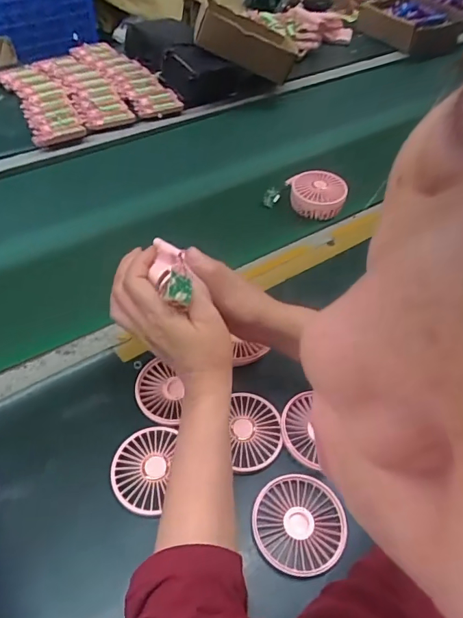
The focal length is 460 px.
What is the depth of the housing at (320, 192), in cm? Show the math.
Edges: (286, 185), (347, 185)
Real span ≈ 10.0 cm
Apparent span = 347 − 286 = 61 px
Distance = focal length × real span ÷ apparent span = 460 × 10.0 ÷ 61 = 75.4 cm
